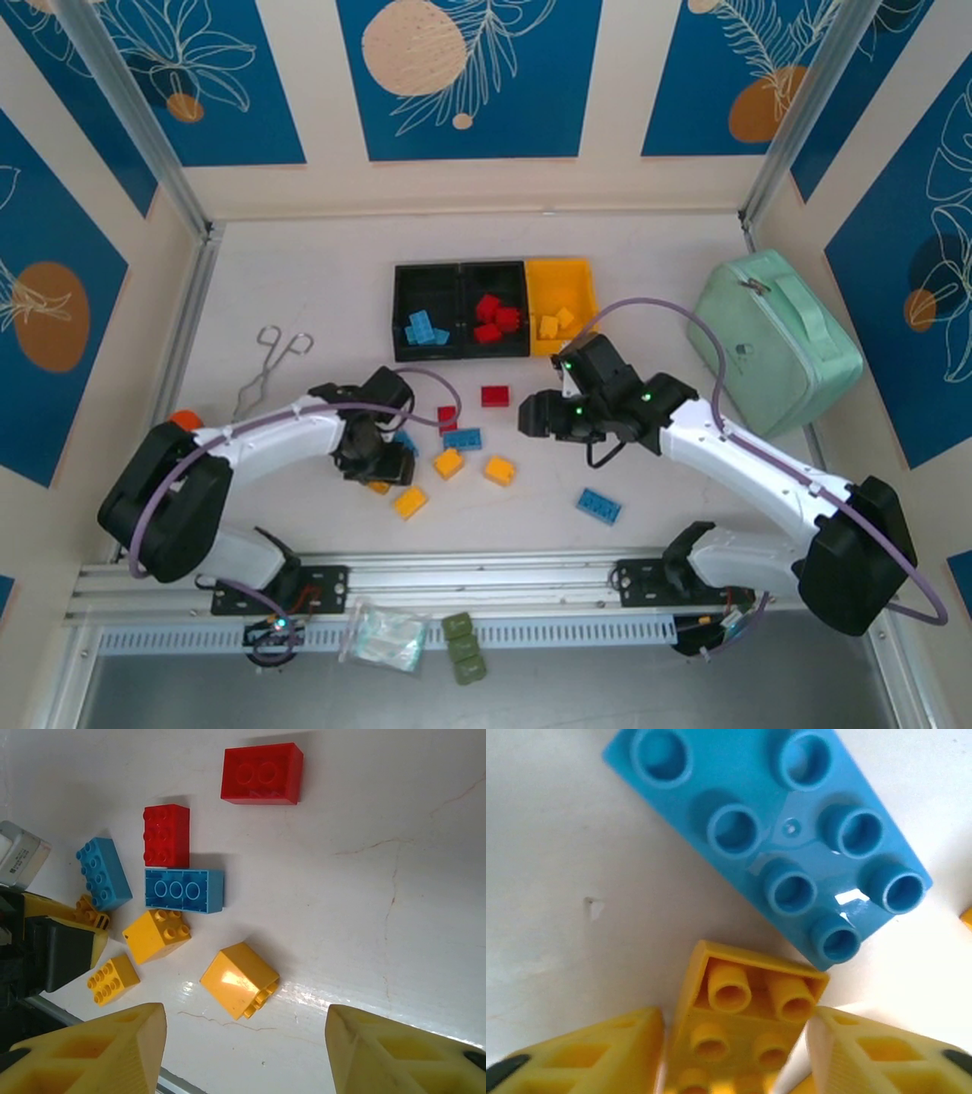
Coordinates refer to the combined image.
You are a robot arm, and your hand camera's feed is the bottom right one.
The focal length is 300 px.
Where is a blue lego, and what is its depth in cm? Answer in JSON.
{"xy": [782, 835], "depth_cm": 5.5}
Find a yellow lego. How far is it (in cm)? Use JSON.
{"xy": [740, 987], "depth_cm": 6.8}
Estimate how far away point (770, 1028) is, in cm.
7.5
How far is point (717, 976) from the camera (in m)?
0.068
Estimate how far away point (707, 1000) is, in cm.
7.3
